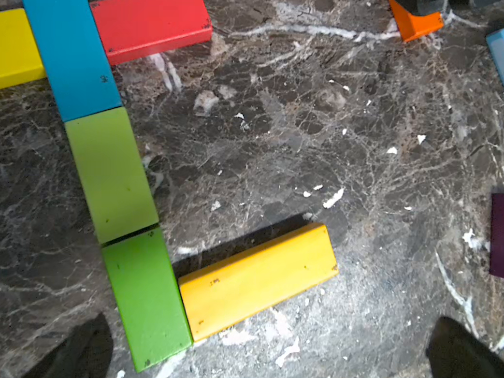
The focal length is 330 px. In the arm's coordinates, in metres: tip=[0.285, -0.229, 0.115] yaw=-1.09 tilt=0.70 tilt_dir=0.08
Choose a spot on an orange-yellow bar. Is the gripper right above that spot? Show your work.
Orange-yellow bar: at (257, 281)
Going straight down, the gripper lands at: (215, 274)
Error right in the picture ≈ 0.025 m
Error up in the picture ≈ -0.005 m
Picture right, in the arm's axes = (cos(yaw), sin(yaw)) = (cos(-1.09), sin(-1.09)) = (0.462, -0.887)
Picture up, in the arm's axes = (-sin(yaw), cos(yaw)) = (0.887, 0.462)
Move = error right × picture right + error up × picture up = 0.025 × (0.462, -0.887) + (-0.005) × (0.887, 0.462) = (0.007, -0.024) m
New position = tip + move = (0.285, -0.229) + (0.007, -0.024) = (0.292, -0.253) m
Length of the move = √(0.007² + (-0.024)²) = 0.025 m
Lined up (within 0.02 m)? 0.025 ≥ 0.02, so no
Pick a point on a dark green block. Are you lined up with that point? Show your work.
Dark green block: at (149, 298)
Going straight down, the gripper lands at: (215, 274)
Error right in the picture ≈ -0.033 m
Error up in the picture ≈ -0.009 m
Picture right, in the arm's axes = (cos(yaw), sin(yaw)) = (cos(-1.09), sin(-1.09)) = (0.462, -0.887)
Picture up, in the arm's axes = (-sin(yaw), cos(yaw)) = (0.887, 0.462)
Move = error right × picture right + error up × picture up = -0.033 × (0.462, -0.887) + (-0.009) × (0.887, 0.462) = (-0.023, 0.025) m
New position = tip + move = (0.285, -0.229) + (-0.023, 0.025) = (0.262, -0.204) m
Length of the move = √((-0.023)² + 0.025²) = 0.034 m
Lined up (within 0.02 m)? 0.034 ≥ 0.02, so no
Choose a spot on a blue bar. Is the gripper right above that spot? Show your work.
Blue bar: at (63, 27)
Going straight down, the gripper lands at: (215, 274)
Error right in the picture ≈ -0.081 m
Error up in the picture ≈ 0.118 m
Picture right, in the arm's axes = (cos(yaw), sin(yaw)) = (cos(-1.09), sin(-1.09)) = (0.462, -0.887)
Picture up, in the arm's axes = (-sin(yaw), cos(yaw)) = (0.887, 0.462)
Move = error right × picture right + error up × picture up = -0.081 × (0.462, -0.887) + 0.118 × (0.887, 0.462) = (0.067, 0.126) m
New position = tip + move = (0.285, -0.229) + (0.067, 0.126) = (0.352, -0.103) m
Length of the move = √(0.067² + 0.126²) = 0.143 m
Lined up (within 0.02 m)? 0.143 ≥ 0.02, so no
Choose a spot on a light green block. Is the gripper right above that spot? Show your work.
Light green block: at (111, 172)
Going straight down, the gripper lands at: (215, 274)
Error right in the picture ≈ -0.054 m
Error up in the picture ≈ 0.050 m
Picture right, in the arm's axes = (cos(yaw), sin(yaw)) = (cos(-1.09), sin(-1.09)) = (0.462, -0.887)
Picture up, in the arm's axes = (-sin(yaw), cos(yaw)) = (0.887, 0.462)
Move = error right × picture right + error up × picture up = -0.054 × (0.462, -0.887) + 0.050 × (0.887, 0.462) = (0.019, 0.071) m
New position = tip + move = (0.285, -0.229) + (0.019, 0.071) = (0.304, -0.158) m
Length of the move = √(0.019² + 0.071²) = 0.073 m
Lined up (within 0.02 m)? 0.073 ≥ 0.02, so no
